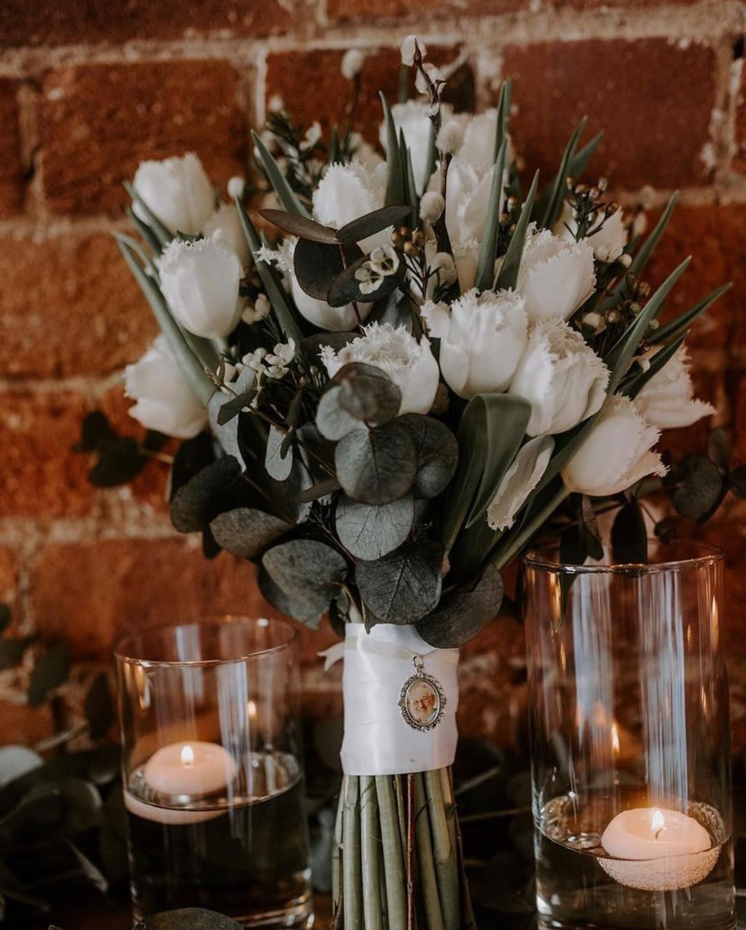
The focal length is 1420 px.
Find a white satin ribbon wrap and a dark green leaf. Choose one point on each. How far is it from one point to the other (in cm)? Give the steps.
White satin ribbon wrap: at (383, 709), depth ~ 66.9 cm
Dark green leaf: at (517, 244), depth ~ 63.1 cm
Offset in the image plane ~ 22.1 cm
Depth offset = 66.9 - 63.1 = 3.8 cm
Straight-line distance = sqrt(offset in the image plane**2 + depth offset**2) = sqrt(22.1**2 + 3.8**2) = 22.4 cm
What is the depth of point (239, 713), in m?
0.732
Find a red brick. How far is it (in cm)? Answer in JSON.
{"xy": [615, 103], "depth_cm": 82.5}
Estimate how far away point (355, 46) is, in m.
0.832
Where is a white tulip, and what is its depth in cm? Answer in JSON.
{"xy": [392, 363], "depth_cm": 60.0}
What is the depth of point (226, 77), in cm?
83.8
